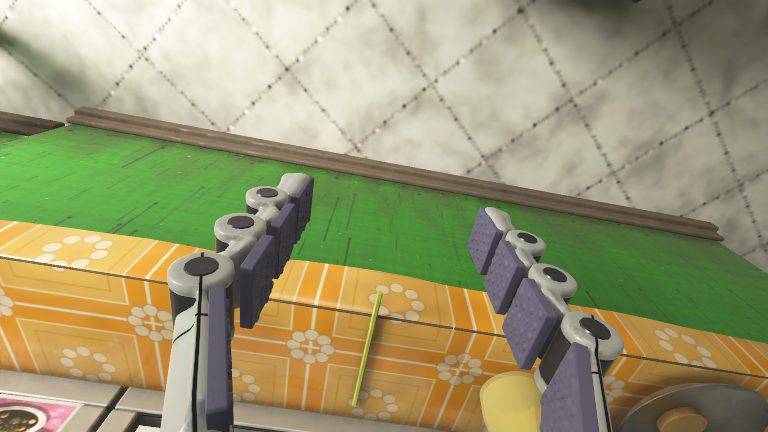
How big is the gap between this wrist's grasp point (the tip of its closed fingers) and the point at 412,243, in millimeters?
586

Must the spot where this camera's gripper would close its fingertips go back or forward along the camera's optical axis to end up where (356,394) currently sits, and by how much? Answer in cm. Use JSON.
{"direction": "forward", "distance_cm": 34.0}

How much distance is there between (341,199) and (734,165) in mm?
1267

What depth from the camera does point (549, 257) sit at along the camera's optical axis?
78.6 centimetres

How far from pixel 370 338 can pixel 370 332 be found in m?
0.010

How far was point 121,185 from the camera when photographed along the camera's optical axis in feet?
2.368

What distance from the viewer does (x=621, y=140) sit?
1.099 m

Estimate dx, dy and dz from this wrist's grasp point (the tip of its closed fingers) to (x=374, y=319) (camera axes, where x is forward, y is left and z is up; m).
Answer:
(0.274, 0.016, -0.120)

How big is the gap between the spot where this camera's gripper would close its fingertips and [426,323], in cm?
31.6

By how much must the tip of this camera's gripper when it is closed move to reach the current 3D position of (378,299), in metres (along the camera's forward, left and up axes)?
(0.259, 0.011, -0.092)

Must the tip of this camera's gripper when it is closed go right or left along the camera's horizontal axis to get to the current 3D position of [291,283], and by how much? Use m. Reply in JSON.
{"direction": "left", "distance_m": 0.122}

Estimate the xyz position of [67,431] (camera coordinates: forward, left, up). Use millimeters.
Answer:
(437, 394, -269)

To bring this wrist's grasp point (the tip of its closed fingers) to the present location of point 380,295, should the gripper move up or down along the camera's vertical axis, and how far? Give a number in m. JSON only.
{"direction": "down", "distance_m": 0.087}

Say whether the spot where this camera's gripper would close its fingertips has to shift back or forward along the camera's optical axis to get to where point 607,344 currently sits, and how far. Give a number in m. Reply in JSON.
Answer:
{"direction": "back", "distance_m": 0.061}

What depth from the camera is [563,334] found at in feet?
0.312

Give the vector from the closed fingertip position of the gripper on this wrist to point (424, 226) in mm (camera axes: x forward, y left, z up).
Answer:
(657, -89, -19)

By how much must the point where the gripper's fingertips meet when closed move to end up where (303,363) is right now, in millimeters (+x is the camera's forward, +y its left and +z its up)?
(321, 112, -193)

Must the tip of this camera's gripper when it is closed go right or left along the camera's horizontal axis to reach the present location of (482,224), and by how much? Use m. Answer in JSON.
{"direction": "right", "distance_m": 0.039}

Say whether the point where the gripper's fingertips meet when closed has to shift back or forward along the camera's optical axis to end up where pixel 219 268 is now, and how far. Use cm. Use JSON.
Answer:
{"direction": "back", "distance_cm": 6.2}

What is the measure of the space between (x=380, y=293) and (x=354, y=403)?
203 mm
